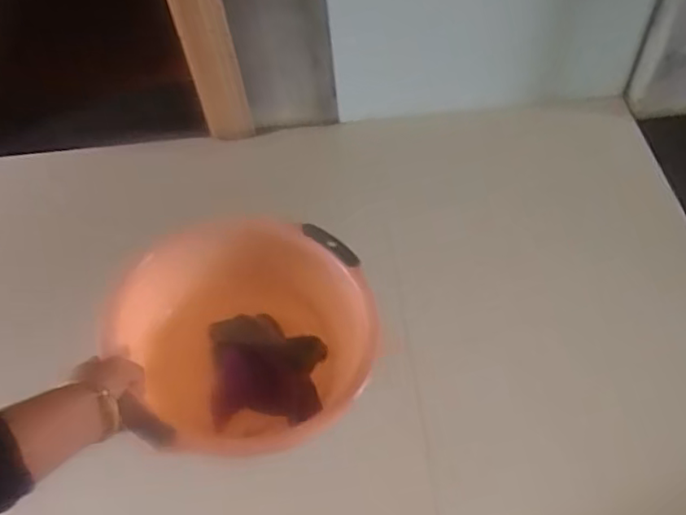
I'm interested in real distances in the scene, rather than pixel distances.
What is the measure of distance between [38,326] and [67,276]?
0.675ft

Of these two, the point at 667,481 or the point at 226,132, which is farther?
the point at 226,132

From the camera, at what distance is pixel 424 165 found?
6.681ft

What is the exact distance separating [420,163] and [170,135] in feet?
2.721

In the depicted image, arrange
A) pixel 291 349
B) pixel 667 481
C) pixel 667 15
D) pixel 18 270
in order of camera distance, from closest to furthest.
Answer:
pixel 291 349 → pixel 667 481 → pixel 667 15 → pixel 18 270

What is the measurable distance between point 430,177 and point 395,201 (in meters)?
0.146

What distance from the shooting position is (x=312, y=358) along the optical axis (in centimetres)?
72.5

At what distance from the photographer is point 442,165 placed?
6.661 feet

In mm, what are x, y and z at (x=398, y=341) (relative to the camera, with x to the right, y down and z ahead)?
(167, 253, 1830)

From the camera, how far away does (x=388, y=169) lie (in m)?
2.030

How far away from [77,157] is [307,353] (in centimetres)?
155.0

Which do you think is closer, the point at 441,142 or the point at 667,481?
the point at 667,481

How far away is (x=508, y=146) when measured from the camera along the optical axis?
2.039 meters

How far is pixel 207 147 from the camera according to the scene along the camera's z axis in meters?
2.005

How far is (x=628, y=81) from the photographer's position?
1963mm

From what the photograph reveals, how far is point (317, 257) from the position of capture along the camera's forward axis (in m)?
0.762

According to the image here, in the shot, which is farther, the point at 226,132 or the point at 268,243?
the point at 226,132

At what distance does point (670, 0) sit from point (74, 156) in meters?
1.910

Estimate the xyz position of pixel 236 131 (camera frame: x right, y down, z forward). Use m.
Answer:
(-0.357, -0.423, 2.083)

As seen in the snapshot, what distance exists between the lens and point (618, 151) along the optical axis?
6.426 feet

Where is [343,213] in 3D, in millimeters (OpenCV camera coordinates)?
(1, -155, 2137)

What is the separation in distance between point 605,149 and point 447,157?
1.706 ft

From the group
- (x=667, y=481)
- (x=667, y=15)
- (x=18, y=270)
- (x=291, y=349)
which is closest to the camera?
(x=291, y=349)
